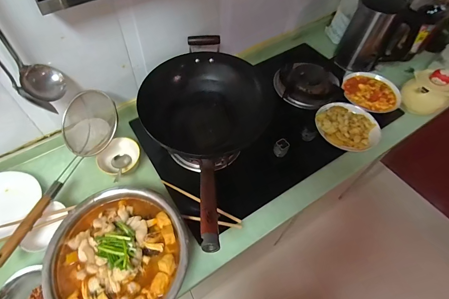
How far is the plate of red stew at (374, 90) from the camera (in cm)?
87.3
